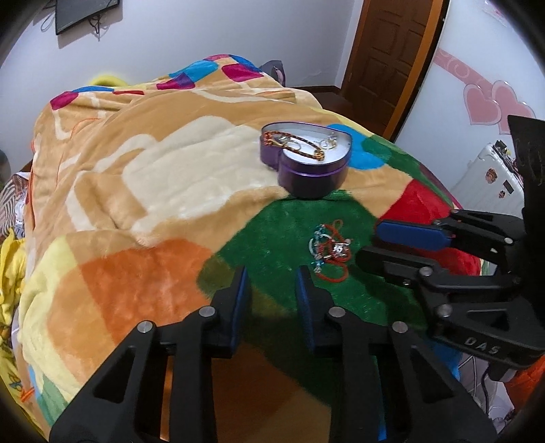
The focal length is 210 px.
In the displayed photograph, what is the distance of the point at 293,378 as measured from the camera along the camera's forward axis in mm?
90

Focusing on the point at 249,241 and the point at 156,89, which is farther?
the point at 156,89

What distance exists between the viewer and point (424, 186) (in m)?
0.212

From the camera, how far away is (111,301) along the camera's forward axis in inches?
3.50

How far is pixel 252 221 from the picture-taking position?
0.551 feet

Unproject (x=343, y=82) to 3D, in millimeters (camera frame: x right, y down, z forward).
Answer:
(726, -1399, 1717)

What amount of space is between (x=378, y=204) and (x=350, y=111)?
1837 millimetres

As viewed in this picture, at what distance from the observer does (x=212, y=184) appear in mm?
191

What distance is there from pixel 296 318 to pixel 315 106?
0.524 metres

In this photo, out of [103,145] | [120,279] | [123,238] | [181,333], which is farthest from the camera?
[103,145]

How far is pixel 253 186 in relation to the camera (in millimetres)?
189

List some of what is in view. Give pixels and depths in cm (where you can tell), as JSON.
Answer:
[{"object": "braided bracelet", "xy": [300, 145]}, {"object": "wooden door", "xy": [388, 58], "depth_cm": 116.6}, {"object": "blanket", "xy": [153, 170], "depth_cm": 19.7}, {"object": "purple heart-shaped tin", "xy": [308, 170], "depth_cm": 16.5}, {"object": "white suitcase", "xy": [491, 173]}]

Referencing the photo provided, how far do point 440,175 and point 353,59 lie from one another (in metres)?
1.439

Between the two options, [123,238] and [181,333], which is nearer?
[181,333]

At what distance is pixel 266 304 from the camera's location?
0.408 feet

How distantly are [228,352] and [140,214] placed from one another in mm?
153

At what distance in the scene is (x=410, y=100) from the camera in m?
0.797

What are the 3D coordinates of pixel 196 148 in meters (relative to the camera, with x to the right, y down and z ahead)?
(-0.090, -0.084, 0.225)
